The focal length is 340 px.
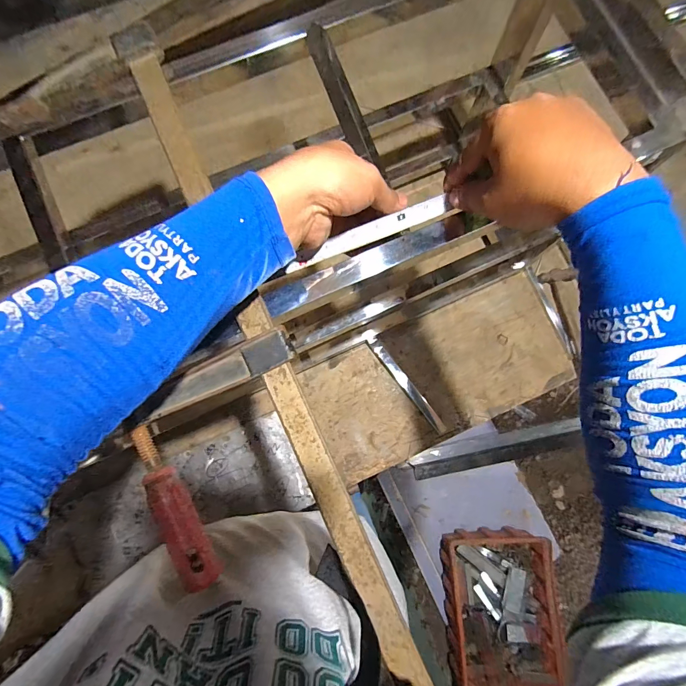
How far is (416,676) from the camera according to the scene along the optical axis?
0.264 meters

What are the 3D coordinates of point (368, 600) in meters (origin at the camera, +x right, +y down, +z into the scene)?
(0.022, 0.214, 0.273)

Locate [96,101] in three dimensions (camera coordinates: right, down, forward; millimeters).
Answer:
(-253, -249, 381)

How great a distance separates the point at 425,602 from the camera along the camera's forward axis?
128.2 centimetres

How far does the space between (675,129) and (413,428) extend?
1.769ft

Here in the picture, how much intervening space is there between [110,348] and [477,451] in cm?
146.0

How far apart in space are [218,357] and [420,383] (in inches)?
18.17

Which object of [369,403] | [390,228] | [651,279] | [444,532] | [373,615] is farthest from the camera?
[444,532]

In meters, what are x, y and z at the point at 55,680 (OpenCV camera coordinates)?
(-0.160, 0.189, 0.190)

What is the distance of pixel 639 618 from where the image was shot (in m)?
0.179

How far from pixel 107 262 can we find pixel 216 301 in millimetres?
65

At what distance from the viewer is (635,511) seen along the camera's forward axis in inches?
8.72

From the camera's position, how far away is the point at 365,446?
661mm

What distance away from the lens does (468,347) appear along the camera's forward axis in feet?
2.287

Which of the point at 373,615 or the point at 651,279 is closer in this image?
the point at 651,279

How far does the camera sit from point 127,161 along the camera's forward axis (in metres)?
0.805

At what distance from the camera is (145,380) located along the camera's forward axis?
232 mm

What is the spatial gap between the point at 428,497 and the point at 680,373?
1317 mm

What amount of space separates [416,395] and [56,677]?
1.908 feet

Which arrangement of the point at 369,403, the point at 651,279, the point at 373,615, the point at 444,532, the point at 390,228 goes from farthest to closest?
the point at 444,532 → the point at 369,403 → the point at 390,228 → the point at 373,615 → the point at 651,279

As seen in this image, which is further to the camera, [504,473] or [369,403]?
[504,473]

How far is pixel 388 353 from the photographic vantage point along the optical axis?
27.29 inches

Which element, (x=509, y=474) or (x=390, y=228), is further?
(x=509, y=474)
